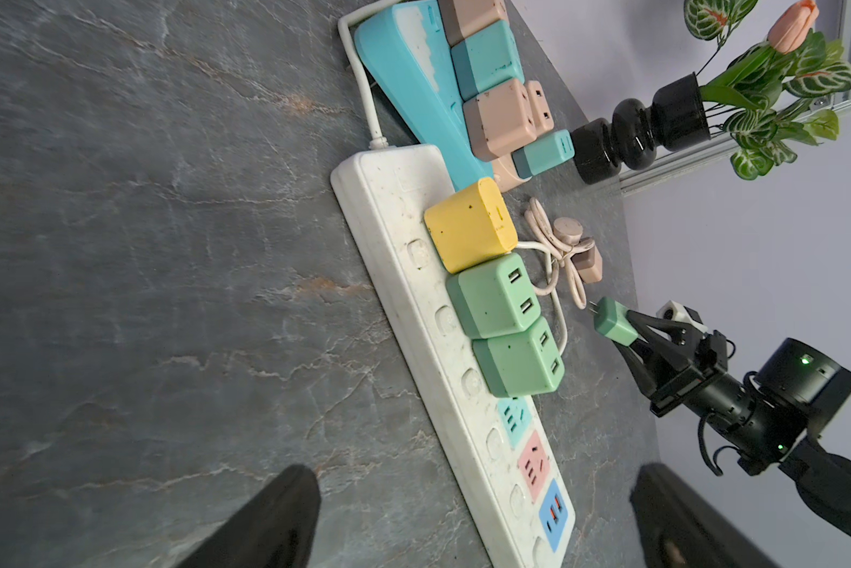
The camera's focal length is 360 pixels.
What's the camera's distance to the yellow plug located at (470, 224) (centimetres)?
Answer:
20.8
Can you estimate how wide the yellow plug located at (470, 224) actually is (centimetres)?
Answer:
4.8
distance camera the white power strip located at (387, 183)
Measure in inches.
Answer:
8.3
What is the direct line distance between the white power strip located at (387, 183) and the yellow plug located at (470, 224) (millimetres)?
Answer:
53
